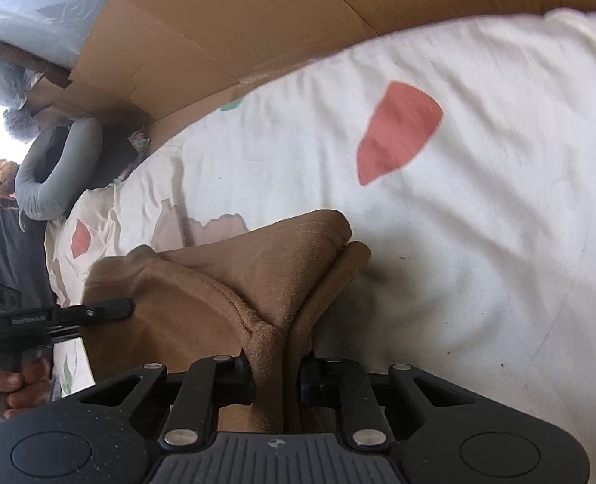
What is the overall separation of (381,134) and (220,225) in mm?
165

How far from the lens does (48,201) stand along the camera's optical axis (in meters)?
0.540

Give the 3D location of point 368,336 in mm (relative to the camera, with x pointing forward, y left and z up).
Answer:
(171, -40, -52)

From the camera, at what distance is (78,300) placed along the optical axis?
508 millimetres

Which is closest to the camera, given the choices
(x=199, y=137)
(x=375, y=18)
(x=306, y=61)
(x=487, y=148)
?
(x=487, y=148)

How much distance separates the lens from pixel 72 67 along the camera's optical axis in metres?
0.454

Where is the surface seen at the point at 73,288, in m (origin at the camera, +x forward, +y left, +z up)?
(0.520, 0.441, -0.085)

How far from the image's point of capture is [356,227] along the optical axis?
7.90 inches

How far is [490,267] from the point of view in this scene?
0.139 metres

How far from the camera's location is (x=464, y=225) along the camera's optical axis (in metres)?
0.155

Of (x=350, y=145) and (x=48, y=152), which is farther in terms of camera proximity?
(x=48, y=152)

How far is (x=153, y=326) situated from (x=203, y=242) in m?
0.120

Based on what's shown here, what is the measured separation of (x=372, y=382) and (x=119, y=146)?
0.712 metres

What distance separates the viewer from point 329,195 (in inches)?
8.76

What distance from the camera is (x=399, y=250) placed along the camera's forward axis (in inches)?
6.95

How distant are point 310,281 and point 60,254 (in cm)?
67.4

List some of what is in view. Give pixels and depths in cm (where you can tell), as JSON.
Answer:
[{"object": "white sheet", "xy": [475, 251], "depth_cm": 14.7}, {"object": "brown garment", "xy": [212, 287]}]

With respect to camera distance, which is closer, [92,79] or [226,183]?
[226,183]
